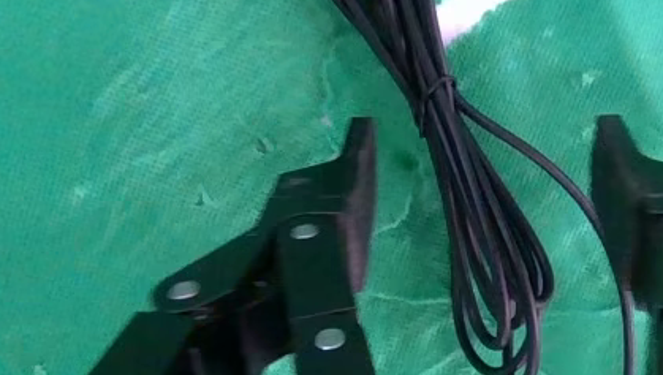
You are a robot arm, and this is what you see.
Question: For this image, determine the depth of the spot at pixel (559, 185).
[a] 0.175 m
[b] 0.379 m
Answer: [a]

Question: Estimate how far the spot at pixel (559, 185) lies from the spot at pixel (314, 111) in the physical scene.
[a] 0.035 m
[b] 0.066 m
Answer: [b]

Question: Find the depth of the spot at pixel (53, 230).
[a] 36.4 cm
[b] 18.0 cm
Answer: [b]

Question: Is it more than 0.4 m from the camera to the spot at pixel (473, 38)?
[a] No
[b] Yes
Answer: [a]

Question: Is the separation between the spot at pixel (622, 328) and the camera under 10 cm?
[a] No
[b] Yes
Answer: [a]

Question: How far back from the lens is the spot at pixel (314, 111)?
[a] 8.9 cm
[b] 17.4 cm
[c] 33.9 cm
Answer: [b]

